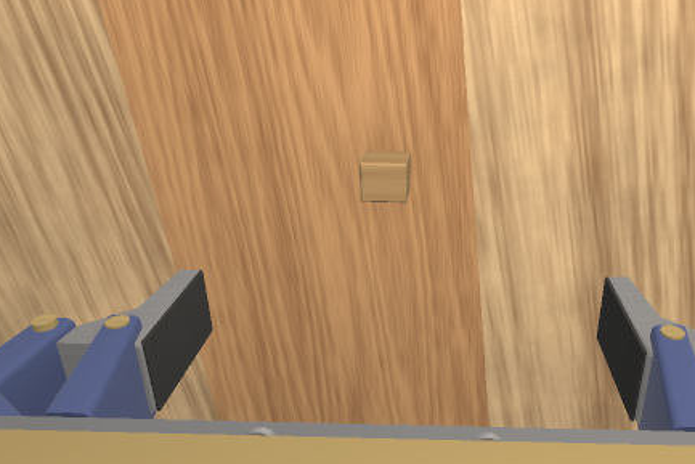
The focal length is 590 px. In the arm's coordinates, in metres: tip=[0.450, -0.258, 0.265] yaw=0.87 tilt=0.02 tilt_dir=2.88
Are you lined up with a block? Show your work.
Block: pixel (386, 175)
Going straight down, the gripper lands at: (432, 113)
Gap right in the picture ≈ -0.026 m
Gap up in the picture ≈ -0.031 m
Picture right, in the arm's axes = (cos(yaw), sin(yaw)) = (cos(0.87), sin(0.87)) = (0.645, 0.764)
Picture up, in the arm's axes = (-sin(yaw), cos(yaw)) = (-0.764, 0.645)
Move = gap right × picture right + gap up × picture up = -0.026 × (0.645, 0.764) + (-0.031) × (-0.764, 0.645) = (0.007, -0.040) m
New position = tip + move = (0.450, -0.258) + (0.007, -0.040) = (0.457, -0.298) m
Distance to move = √(0.007² + (-0.040)²) = 0.041 m
Lined up (within 0.02 m)? 0.041 ≥ 0.02, so no
